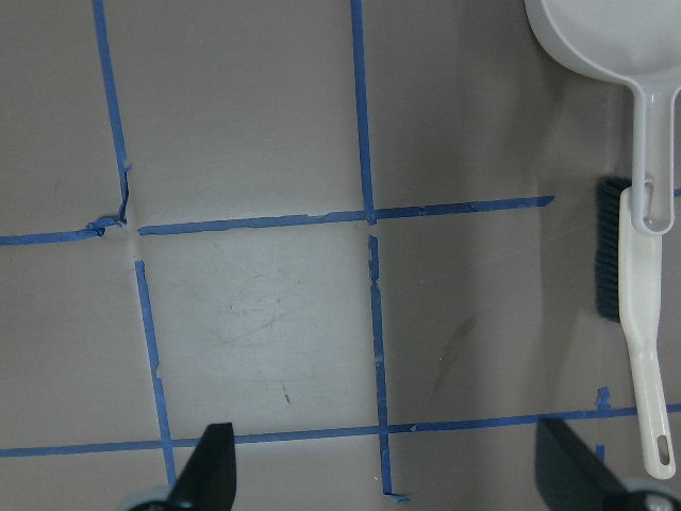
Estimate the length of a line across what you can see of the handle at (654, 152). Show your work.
True size ~ 12.4 cm
Endpoints: (653, 234), (655, 86)
Size in pixels = sqrt((655 - 653)**2 + (234 - 86)**2) = 148 px
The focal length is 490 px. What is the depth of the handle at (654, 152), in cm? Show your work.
Distance from the camera = focal length * true size / size in pixels = 490 * 12.4 / 148 = 41.1 cm
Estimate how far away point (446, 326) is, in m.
0.521
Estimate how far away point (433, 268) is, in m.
0.509
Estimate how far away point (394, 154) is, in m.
0.486
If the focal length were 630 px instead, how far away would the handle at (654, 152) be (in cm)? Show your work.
Distance from the camera = focal length * true size / size in pixels = 630 * 12.4 / 148 = 52.8 cm
